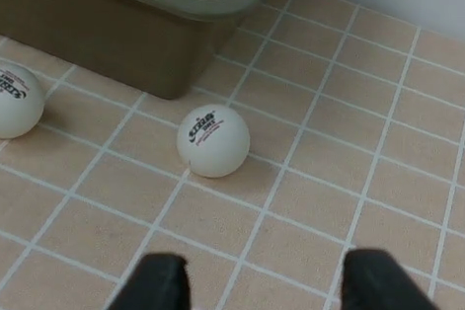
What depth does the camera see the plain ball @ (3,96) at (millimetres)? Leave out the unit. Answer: 465
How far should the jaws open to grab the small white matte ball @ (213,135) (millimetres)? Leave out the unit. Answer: 39
